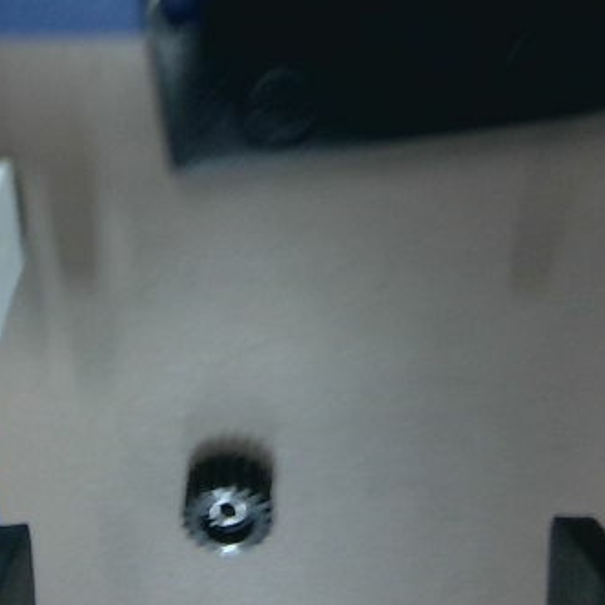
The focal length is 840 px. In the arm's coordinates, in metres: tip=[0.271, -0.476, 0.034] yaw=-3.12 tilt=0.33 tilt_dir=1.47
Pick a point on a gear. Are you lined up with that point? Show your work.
Gear: pixel (228, 483)
Where the gripper would land: (280, 411)
Gap right in the image ≈ -0.011 m
Gap up in the image ≈ -0.016 m
Image right, in the arm's axes = (cos(yaw), sin(yaw)) = (cos(-3.12), sin(-3.12)) = (-1.000, -0.022)
Image up, in the arm's axes = (-sin(yaw), cos(yaw)) = (0.022, -1.000)
Move = gap right × image right + gap up × image up = -0.011 × (-1.000, -0.022) + (-0.016) × (0.022, -1.000) = (0.011, 0.016) m
Goal = tip + move = (0.271, -0.476) + (0.011, 0.016) = (0.282, -0.460) m
Distance to move = √(0.011² + 0.016²) = 0.019 m
Lined up (within 0.02 m)? 0.019 < 0.02, so yes
